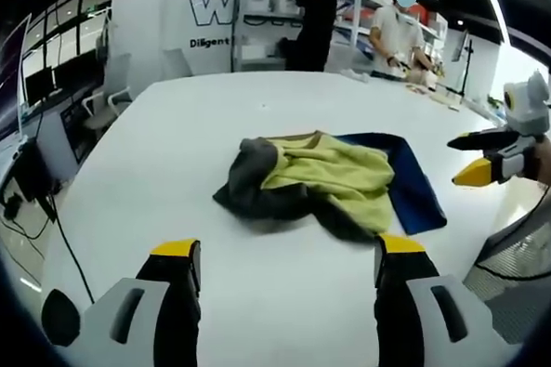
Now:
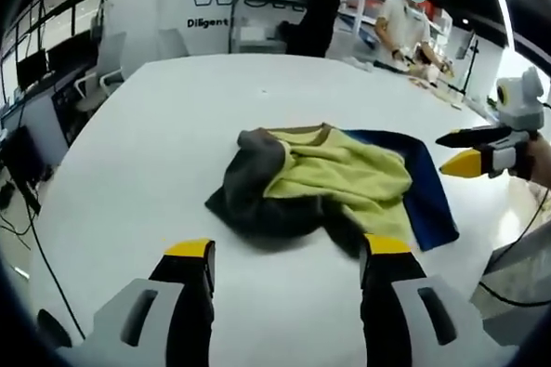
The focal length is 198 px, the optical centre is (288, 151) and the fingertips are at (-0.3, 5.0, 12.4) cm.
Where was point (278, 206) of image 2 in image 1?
[273, 196]
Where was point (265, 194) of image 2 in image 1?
[262, 187]
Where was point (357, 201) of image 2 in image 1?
[341, 190]
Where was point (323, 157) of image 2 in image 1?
[313, 157]
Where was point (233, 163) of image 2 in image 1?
[235, 163]
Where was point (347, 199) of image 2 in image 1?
[333, 189]
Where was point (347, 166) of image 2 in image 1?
[334, 164]
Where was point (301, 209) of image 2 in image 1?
[292, 197]
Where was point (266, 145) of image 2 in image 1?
[262, 148]
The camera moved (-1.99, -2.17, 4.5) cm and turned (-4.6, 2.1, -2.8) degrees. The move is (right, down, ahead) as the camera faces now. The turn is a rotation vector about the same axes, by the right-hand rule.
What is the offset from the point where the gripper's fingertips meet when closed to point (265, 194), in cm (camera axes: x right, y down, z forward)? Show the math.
Same point in image 1: (262, 187)
Lens distortion: small
With the camera's turn undone = (262, 187) rotated by (4.6, -2.1, 2.8) degrees = (254, 169)
Shift in y = 169 - 194 = -25 px
Pixels from centre = 169 - 151 = 18 px
Depth = (focal length × move down - pixels from centre × move ahead) / shift = (198 × (-2.17) - 18 × 4.5) / (-25) = (-429.66 - 81) / (-25) = -510.66 / (-25) = 20.4 cm
Right of the camera ≈ -2.5 cm
Down from the camera ≈ 4.6 cm
From the fingertips = (right, down, depth) - fingertips = (-2.5, 4.6, 20.4) - (-0.3, 5.0, 12.4) = (-2.2, -0.4, 8.0) cm
Between the fingers? no
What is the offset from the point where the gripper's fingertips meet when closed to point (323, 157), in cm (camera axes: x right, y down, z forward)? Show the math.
Same point in image 1: (313, 157)
Lens distortion: small
With the camera's turn undone = (313, 157) rotated by (4.6, -2.1, 2.8) degrees = (306, 142)
Shift in x = 306 - 323 = -17 px
Pixels from centre = 306 - 288 = 18 px
Depth = (focal length × move right - pixels from centre × move ahead) / shift = (198 × (-1.99) - 18 × 4.5) / (-17) = (-394.02 - 81) / (-17) = -475.02 / (-17) = 27.9 cm
Right of the camera = (x - centre x) × depth / focal length = (323 - 288) × 27.9 / 198 = 4.9 cm
Down from the camera = (y - centre y) × depth / focal length = (157 - 151) × 27.9 / 198 = 0.8 cm
From the fingertips = (right, down, depth) - fingertips = (4.9, 0.8, 27.9) - (-0.3, 5.0, 12.4) = (5.2, -4.2, 15.5) cm
Between the fingers? no
